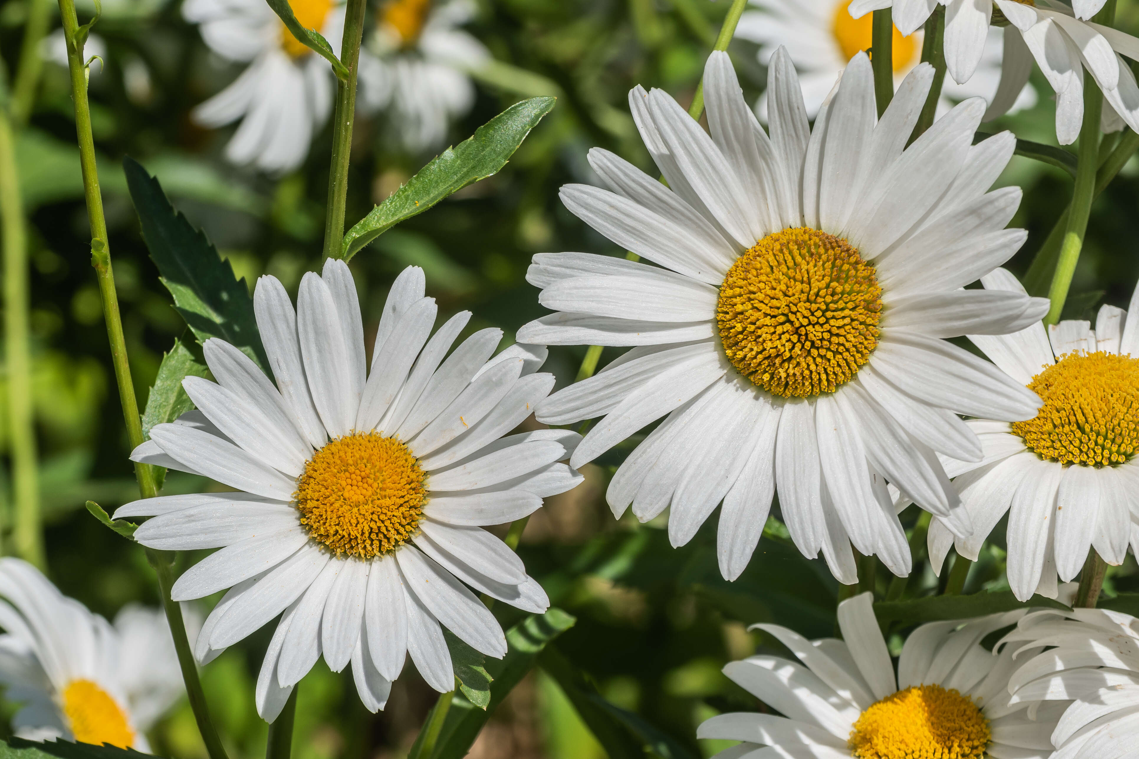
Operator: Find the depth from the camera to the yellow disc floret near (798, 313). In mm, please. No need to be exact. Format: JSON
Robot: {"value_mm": 223}
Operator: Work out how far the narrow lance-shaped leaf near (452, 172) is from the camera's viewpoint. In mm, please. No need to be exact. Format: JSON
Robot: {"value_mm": 223}
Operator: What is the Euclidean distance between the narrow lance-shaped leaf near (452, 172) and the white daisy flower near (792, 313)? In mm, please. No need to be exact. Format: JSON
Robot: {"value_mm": 54}
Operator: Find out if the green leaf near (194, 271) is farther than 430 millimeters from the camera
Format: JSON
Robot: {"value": false}
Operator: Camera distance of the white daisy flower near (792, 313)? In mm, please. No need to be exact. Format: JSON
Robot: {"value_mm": 223}
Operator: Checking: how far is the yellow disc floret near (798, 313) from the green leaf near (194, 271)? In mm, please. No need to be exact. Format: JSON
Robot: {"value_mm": 95}
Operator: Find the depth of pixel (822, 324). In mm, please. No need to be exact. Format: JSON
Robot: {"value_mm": 222}
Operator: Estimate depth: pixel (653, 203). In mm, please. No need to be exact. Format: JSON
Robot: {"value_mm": 223}
